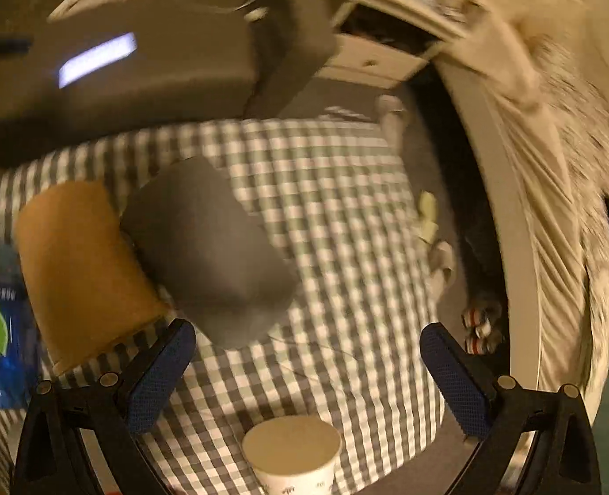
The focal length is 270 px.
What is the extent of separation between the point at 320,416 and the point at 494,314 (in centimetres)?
109.9

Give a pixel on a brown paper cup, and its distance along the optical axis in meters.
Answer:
(78, 265), 0.093 meters

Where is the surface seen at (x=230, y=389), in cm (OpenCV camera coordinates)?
(-5.7, 10.8, 18.3)

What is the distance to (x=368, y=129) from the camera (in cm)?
26.3

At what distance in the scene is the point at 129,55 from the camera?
1.147 ft

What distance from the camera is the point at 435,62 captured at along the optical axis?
0.824 meters

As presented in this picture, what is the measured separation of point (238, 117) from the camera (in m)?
0.615

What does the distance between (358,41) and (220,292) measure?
2.992 feet

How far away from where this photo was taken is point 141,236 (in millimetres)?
123

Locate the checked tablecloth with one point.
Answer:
(336, 221)

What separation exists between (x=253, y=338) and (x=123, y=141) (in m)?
0.180

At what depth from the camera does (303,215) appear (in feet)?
0.731

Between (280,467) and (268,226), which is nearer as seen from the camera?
(280,467)

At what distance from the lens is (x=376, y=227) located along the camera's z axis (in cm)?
24.8

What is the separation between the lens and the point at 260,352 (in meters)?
0.196

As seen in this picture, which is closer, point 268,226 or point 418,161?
point 268,226

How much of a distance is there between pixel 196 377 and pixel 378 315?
166 mm

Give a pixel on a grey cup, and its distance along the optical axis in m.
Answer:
[211,247], 0.130 m

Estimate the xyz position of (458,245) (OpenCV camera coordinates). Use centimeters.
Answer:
(66.5, -0.7, 104.5)

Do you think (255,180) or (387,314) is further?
(387,314)
